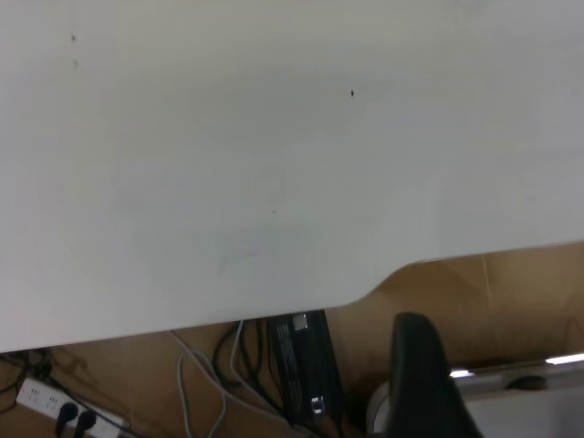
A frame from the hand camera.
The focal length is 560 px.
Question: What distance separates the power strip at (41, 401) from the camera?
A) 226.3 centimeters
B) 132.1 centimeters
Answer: B) 132.1 centimeters

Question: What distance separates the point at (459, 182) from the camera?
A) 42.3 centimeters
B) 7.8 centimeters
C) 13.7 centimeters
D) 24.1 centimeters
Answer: A) 42.3 centimeters

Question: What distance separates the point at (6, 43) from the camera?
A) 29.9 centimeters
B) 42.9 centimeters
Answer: B) 42.9 centimeters

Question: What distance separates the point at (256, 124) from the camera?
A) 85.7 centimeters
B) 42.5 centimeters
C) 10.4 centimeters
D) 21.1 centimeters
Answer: B) 42.5 centimeters

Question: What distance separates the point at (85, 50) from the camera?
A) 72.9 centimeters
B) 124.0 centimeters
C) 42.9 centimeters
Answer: C) 42.9 centimeters

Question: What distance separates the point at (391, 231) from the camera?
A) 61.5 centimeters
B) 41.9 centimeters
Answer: B) 41.9 centimeters

